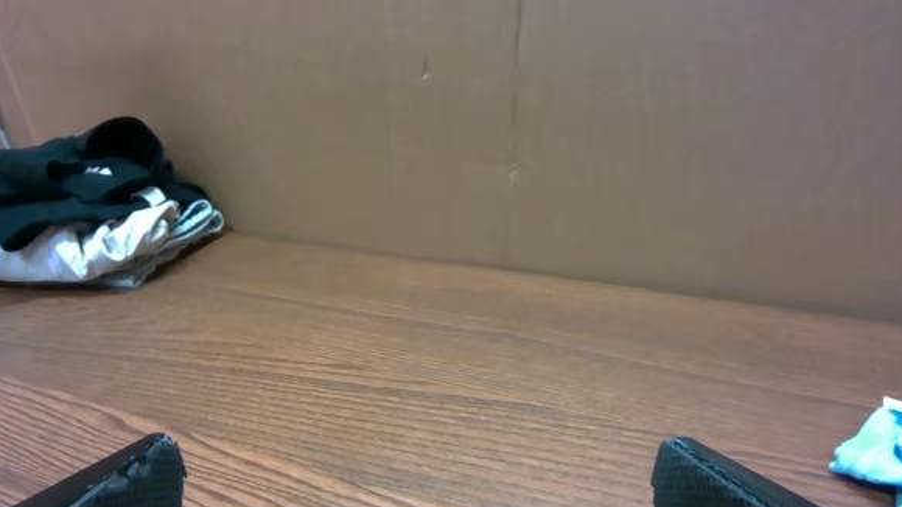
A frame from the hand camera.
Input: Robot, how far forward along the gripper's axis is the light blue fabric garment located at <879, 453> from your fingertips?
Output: 17.4 centimetres
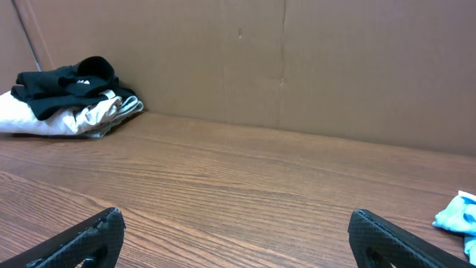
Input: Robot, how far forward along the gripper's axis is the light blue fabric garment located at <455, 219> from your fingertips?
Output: 17.3 centimetres
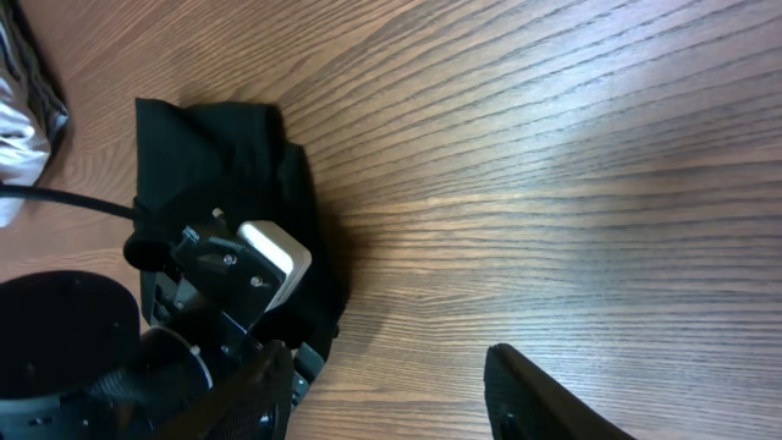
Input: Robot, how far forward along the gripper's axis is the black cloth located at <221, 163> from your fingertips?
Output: 24.1 centimetres
